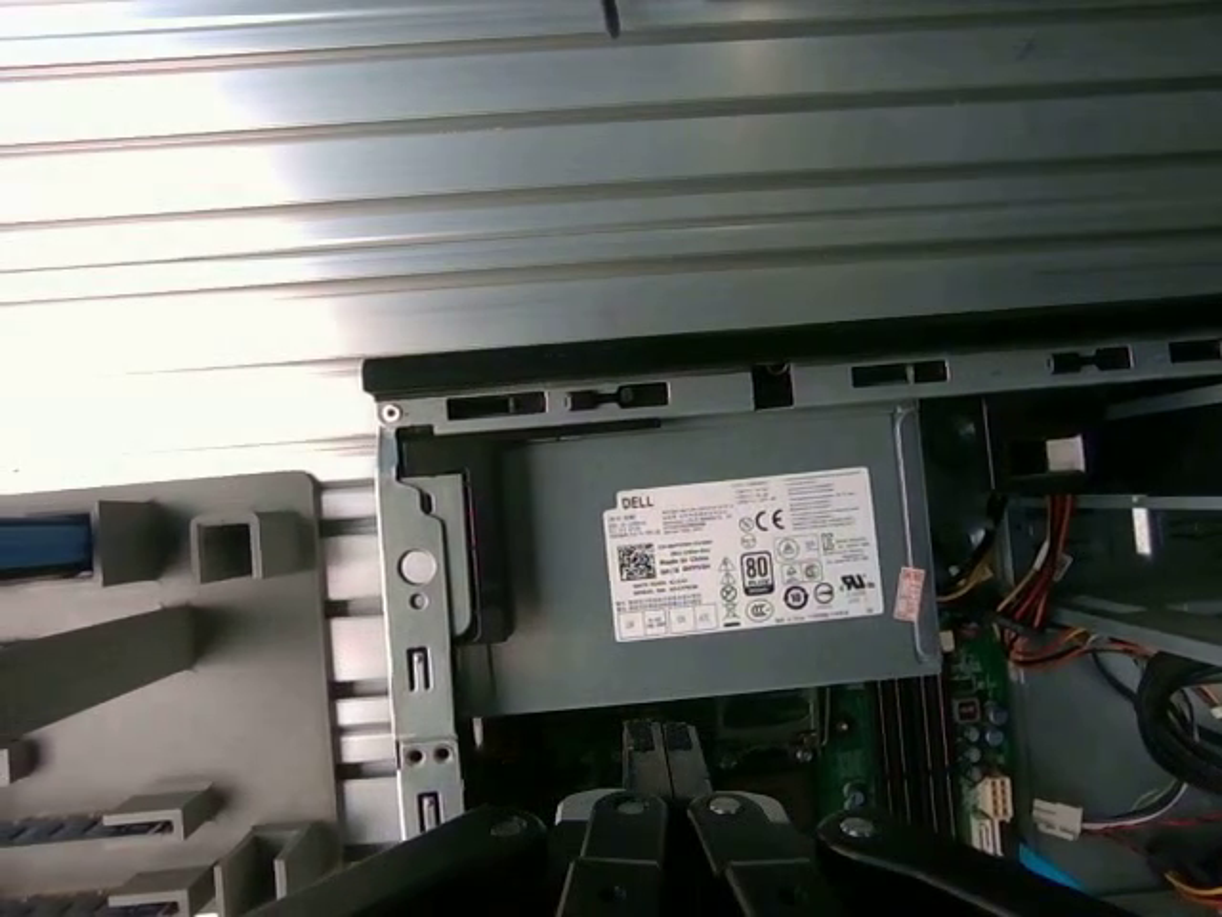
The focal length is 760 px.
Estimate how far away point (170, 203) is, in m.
0.376
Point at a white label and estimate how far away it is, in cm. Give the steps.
Position in the image: (753, 553)
Endpoints: (610, 569), (876, 539)
Apparent size = sqrt((876 - 610)^2 + (569 - 539)^2) = 268 px
Real size ≈ 7.7 cm
Distance = focal length * real size / apparent size = 760 * 7.7 / 268 = 21.8 cm
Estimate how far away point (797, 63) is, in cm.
38.4
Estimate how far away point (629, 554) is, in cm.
21.5
